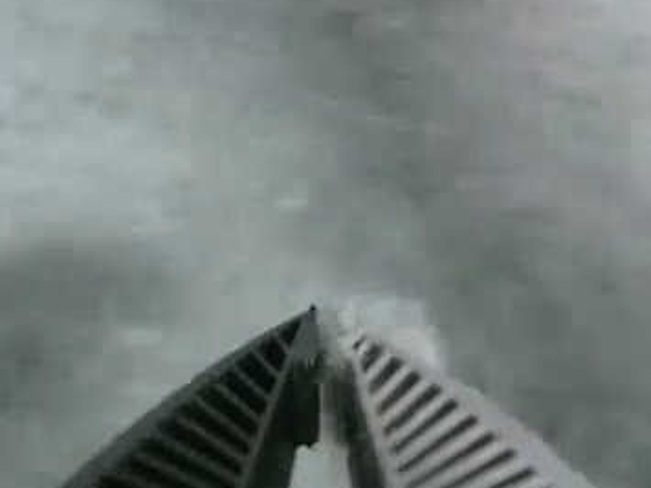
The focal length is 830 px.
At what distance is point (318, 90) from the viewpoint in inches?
8.25

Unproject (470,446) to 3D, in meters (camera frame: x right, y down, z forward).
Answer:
(0.017, 0.024, 0.099)

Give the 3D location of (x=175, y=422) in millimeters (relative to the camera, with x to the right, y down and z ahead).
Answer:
(-19, 22, 105)

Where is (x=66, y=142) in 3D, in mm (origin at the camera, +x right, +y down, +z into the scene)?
(-66, -26, 213)

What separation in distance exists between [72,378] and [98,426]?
0.013 metres

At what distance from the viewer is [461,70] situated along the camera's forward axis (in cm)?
20.7

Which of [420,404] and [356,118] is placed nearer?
[420,404]

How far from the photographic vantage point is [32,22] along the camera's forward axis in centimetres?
21.8

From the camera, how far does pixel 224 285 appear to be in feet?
0.676

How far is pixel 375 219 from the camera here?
0.205 metres

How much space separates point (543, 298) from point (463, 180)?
3.5 centimetres

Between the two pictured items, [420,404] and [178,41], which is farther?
[178,41]

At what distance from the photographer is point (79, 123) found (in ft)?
0.700

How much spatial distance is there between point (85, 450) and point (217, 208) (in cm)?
6.6

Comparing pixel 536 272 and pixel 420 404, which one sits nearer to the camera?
pixel 420 404

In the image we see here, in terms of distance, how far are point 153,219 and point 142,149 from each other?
0.018 m

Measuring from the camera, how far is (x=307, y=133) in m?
0.208

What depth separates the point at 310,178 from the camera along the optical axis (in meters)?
0.207

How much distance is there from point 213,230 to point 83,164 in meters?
0.038

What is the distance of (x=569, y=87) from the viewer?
204 mm
